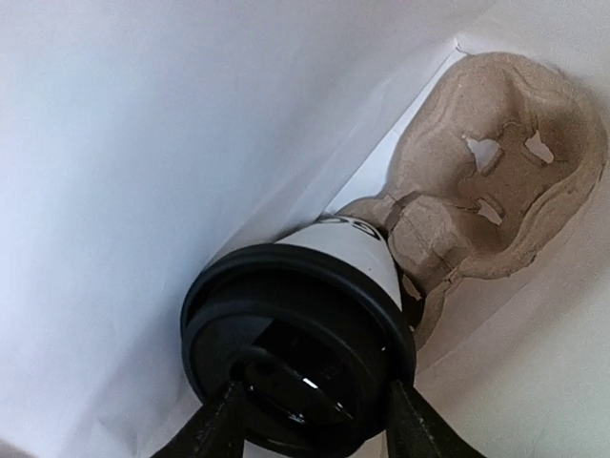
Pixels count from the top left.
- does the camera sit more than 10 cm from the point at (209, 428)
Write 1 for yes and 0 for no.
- 0
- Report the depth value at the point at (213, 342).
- 9.7 cm
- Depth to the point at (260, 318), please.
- 9.0 cm
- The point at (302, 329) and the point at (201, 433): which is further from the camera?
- The point at (302, 329)
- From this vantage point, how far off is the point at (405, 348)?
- 9.4 cm
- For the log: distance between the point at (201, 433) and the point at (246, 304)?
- 3.9 cm
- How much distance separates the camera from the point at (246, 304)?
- 9.0 cm
